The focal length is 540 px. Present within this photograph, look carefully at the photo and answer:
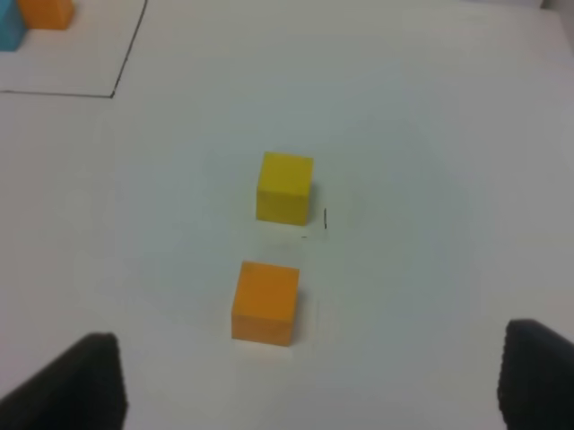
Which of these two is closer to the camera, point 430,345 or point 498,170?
point 430,345

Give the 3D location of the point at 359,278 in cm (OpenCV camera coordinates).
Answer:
(5.5, 4.9, 42.7)

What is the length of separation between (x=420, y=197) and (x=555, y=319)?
143mm

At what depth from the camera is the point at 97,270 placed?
1.361 feet

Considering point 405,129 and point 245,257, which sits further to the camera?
point 405,129

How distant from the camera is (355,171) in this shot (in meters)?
0.496

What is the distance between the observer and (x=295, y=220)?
0.448 meters

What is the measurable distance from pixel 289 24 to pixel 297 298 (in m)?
0.355

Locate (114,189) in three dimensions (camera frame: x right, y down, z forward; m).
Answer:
(-0.148, -0.022, 0.464)

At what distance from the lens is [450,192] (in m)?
0.489

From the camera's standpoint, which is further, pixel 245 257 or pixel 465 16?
pixel 465 16

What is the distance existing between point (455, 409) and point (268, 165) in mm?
224

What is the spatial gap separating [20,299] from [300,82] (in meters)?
0.333

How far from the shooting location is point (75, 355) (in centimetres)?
10.4

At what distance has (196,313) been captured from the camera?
0.399 metres

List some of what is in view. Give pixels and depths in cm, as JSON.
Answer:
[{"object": "orange cube", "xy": [265, 302], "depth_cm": 36.3}, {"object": "yellow cube", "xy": [285, 186], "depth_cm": 42.4}]

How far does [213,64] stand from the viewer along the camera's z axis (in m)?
0.577

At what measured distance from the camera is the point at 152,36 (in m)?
0.599
